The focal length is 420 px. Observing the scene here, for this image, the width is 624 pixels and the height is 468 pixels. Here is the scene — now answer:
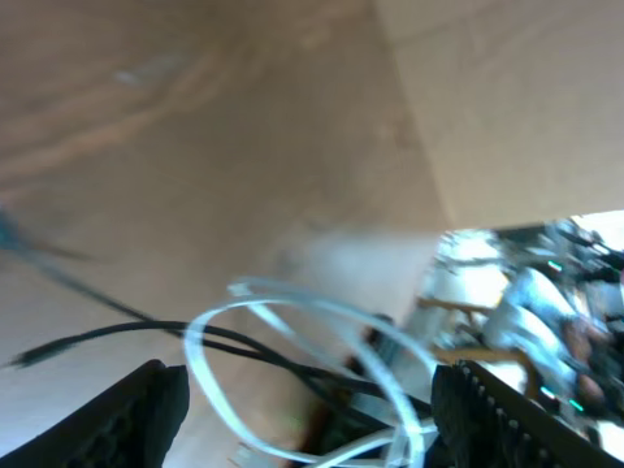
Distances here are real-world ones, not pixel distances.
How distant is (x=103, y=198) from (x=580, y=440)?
346 millimetres

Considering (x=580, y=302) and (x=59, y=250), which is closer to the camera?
(x=59, y=250)

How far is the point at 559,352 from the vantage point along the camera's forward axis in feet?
5.66

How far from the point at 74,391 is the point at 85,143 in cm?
18.6

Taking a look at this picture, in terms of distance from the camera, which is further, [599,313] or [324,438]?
[599,313]

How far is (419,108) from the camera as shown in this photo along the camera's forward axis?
2.639ft

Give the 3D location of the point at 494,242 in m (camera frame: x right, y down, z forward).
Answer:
(1.356, 0.063, 3.130)

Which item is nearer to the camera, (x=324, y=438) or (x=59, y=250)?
(x=59, y=250)

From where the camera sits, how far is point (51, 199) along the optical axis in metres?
0.30

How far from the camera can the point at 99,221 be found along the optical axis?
33.0cm

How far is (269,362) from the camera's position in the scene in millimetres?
456

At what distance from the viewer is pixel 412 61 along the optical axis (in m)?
0.76

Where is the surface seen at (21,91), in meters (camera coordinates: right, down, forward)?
(-0.205, -0.101, 0.296)

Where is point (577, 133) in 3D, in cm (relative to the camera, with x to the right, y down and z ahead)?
(44.5, -16.9, 70.1)

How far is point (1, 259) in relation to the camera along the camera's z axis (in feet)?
0.91

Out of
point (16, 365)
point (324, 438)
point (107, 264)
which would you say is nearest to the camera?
point (16, 365)

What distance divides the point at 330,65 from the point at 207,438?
503 millimetres

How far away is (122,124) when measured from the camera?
35.3cm

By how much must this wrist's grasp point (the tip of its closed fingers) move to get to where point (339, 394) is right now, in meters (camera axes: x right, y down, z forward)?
(0.036, 0.168, 0.434)

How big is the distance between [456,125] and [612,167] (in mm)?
266

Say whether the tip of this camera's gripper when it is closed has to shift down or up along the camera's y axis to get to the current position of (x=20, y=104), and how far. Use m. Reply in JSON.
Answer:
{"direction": "up", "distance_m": 0.125}

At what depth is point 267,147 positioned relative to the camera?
489mm

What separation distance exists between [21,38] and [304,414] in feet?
1.46

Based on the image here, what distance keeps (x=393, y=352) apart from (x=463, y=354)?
1.52 metres

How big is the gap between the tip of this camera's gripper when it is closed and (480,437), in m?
0.04

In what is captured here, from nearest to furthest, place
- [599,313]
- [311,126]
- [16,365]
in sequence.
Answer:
[16,365]
[311,126]
[599,313]

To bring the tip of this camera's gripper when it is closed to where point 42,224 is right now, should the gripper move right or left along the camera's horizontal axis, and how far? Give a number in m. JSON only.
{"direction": "left", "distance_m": 0.191}
